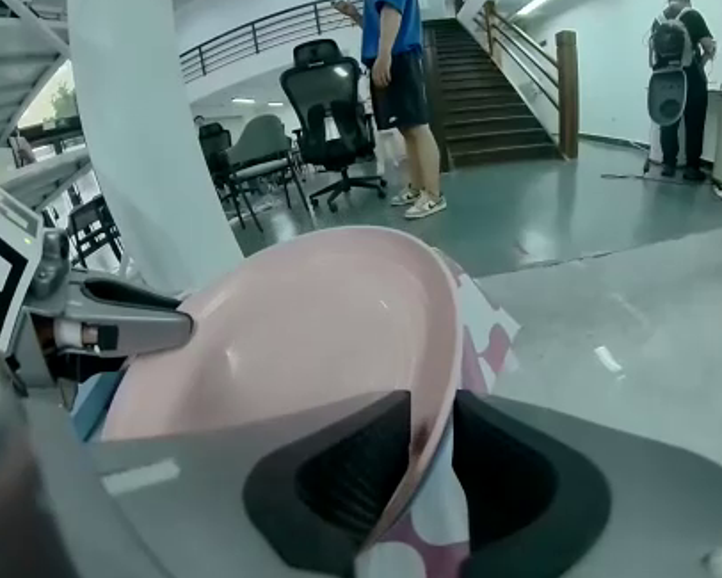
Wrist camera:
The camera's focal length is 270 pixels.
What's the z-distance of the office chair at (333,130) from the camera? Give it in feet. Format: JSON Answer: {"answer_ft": 5.4}
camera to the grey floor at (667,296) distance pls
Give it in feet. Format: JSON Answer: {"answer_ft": 1.6}
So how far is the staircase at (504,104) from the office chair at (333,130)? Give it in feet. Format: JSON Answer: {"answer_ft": 7.3}
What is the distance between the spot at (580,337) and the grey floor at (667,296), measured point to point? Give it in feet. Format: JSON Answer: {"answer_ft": 1.3}
